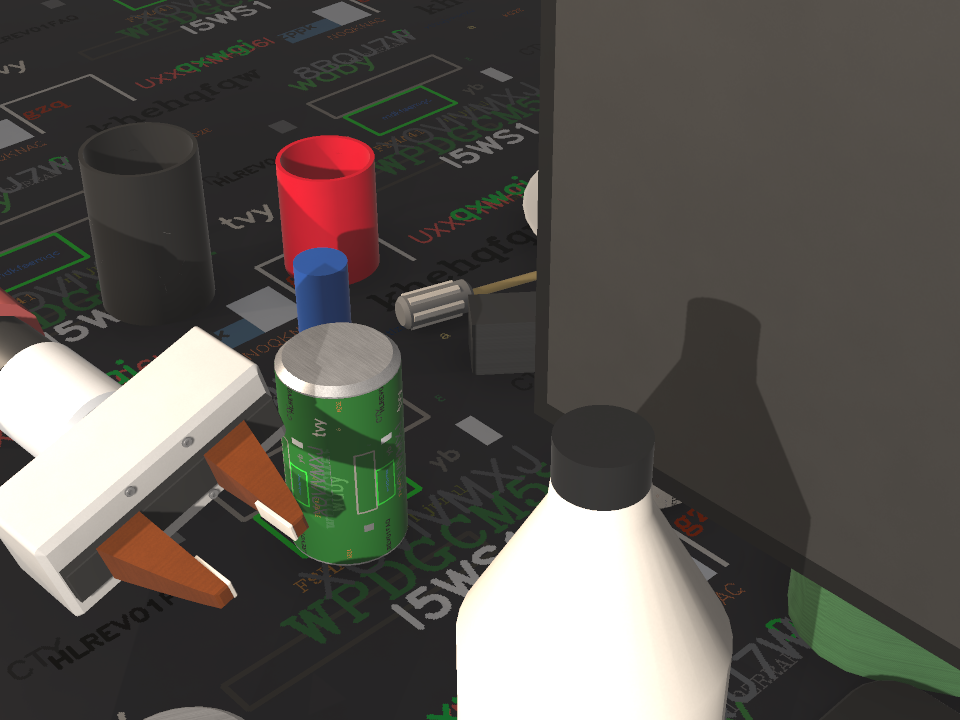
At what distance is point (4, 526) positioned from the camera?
700 millimetres

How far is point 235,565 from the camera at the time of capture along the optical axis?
0.88m

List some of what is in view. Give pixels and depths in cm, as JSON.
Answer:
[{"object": "can", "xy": [344, 440], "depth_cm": 81.9}]

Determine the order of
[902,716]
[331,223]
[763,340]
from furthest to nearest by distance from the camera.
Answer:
[331,223] > [902,716] > [763,340]

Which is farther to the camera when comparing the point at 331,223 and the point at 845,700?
the point at 331,223

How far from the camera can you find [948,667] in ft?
2.57

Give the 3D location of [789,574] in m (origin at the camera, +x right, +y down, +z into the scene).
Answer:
(0.168, 0.117, 0.867)

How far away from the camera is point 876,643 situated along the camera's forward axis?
2.590 feet

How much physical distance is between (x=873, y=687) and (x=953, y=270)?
0.30 m

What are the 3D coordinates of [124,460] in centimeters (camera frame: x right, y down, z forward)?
(-15.9, 4.5, 71.2)

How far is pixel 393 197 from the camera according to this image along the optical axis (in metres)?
1.21

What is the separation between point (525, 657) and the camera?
476mm

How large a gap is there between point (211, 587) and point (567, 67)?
0.27m

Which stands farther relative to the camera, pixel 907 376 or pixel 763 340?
pixel 763 340

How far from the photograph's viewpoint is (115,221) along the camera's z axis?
3.364 ft

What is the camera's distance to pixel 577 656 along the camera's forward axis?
0.47m

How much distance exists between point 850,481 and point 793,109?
0.507 ft

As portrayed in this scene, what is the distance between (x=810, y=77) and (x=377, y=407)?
32.6cm
